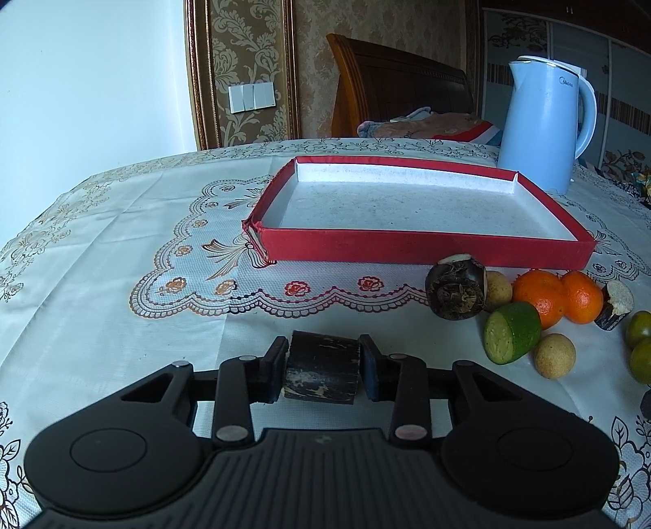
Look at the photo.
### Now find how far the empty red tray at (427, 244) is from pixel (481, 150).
539 mm

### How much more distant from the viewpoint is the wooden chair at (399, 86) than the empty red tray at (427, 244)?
1119 mm

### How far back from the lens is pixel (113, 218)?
342 mm

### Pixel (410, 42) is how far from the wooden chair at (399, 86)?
495 mm

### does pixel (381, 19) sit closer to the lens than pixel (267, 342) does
no

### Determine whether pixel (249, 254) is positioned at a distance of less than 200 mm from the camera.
no

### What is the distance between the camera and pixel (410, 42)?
1447 mm

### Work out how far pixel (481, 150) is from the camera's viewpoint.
596 mm

